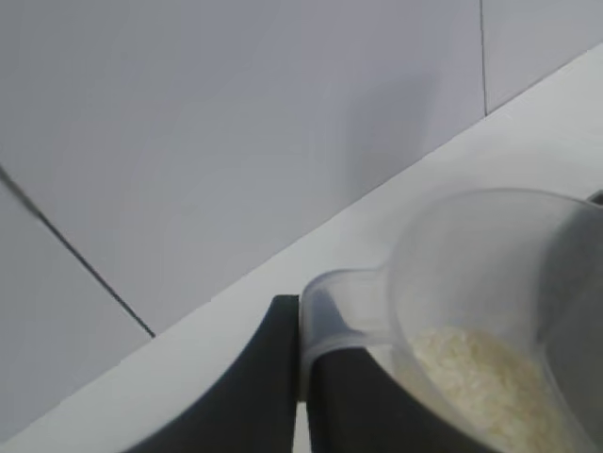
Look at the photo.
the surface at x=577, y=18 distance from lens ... 0.50 metres.
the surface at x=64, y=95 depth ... 0.30 metres.
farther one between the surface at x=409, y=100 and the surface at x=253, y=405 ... The surface at x=409, y=100.
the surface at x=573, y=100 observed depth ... 0.47 metres.
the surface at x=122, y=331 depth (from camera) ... 0.40 metres.
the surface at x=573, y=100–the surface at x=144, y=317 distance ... 0.44 metres.
